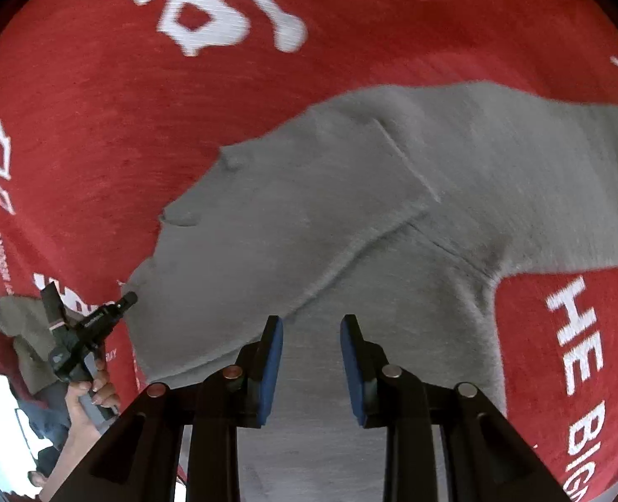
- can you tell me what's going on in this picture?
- a grey garment is lying on a red surface under a black two-fingered gripper, with someone's hand holding another black device at the left.
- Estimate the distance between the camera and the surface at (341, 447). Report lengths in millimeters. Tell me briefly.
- Around 125 mm.
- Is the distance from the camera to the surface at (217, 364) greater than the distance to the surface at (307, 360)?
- Yep.
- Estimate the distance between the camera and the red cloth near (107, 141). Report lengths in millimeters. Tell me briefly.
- 178 mm, roughly.
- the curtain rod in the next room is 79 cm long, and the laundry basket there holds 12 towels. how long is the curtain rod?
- 79 cm
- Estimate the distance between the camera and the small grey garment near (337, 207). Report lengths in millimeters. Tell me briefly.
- Roughly 161 mm from the viewpoint.
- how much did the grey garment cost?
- i can't tell its price from the photo.
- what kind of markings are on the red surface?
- it has white printed lettering on it.
